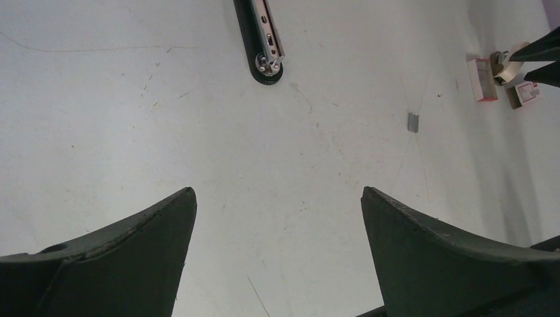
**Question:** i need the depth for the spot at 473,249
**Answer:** Estimated at 0.067 m.

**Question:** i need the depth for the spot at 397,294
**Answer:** Estimated at 0.104 m.

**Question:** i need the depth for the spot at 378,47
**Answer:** Estimated at 0.387 m.

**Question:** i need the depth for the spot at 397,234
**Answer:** Estimated at 0.103 m.

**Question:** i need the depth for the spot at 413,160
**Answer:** Estimated at 0.379 m.

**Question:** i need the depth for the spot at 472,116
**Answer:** Estimated at 0.439 m.

